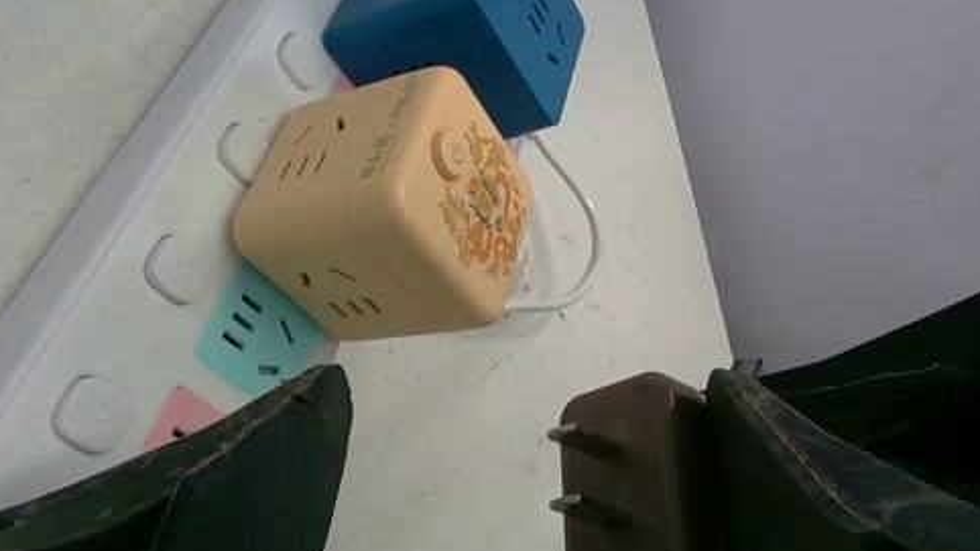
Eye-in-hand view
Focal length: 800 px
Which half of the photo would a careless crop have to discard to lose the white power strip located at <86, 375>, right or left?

left

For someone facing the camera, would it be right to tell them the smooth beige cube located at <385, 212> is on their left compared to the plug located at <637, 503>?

no

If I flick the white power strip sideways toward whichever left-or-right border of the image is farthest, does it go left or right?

right

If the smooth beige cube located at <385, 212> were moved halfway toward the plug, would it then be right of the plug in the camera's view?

no

